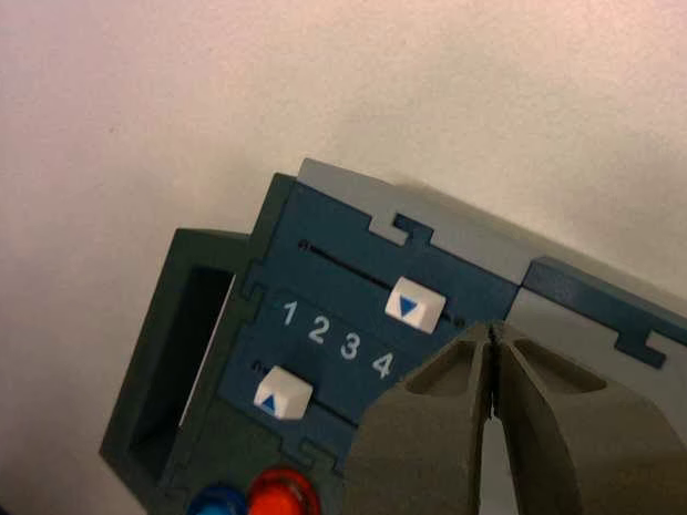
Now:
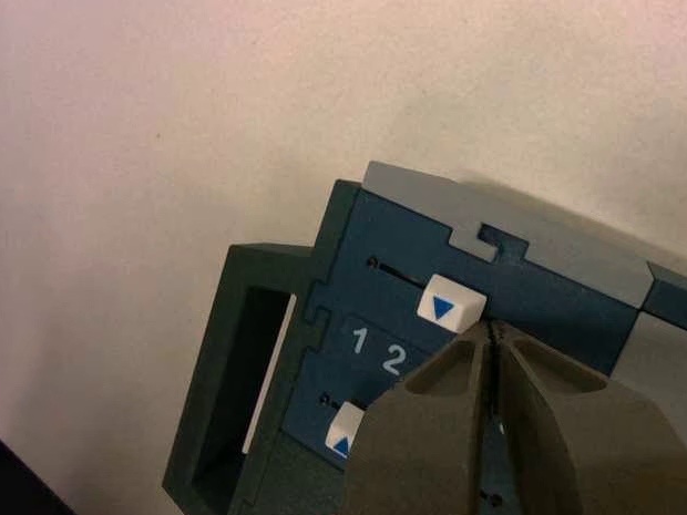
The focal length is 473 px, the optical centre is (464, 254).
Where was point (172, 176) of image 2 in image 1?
[123, 169]
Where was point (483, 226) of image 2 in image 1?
[398, 216]
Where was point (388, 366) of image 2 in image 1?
[313, 335]
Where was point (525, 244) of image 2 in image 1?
[431, 231]
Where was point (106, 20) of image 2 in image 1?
[63, 17]
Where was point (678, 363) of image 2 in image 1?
[548, 330]
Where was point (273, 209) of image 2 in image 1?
[221, 204]
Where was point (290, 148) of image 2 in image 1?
[241, 148]
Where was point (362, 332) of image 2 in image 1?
[293, 306]
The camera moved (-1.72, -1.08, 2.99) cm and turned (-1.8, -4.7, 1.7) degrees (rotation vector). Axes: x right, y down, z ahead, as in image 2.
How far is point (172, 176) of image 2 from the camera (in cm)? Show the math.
In image 1: (123, 169)
Lens distortion: small
With the camera's turn undone = (123, 169) rotated by (1.8, 4.7, -1.7) degrees = (175, 168)
Disparity in y = 168 - 176 = -8 px, too small to triangulate
Estimated depth ≈ 30.7 cm
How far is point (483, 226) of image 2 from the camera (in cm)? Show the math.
In image 1: (398, 216)
Lens distortion: small
With the camera's turn undone = (398, 216) rotated by (1.8, 4.7, -1.7) degrees = (436, 203)
Disparity in x = 436 - 483 = -47 px
Pixels from centre = 436 - 464 = -28 px
Depth = (focal length * move right - pixels from centre * move ahead) / disparity = (473 * (-1.72) - (-28) * 2.99) / (-47) = (-813.56 - (-83.72)) / (-47) = -729.84 / (-47) = 15.5 cm
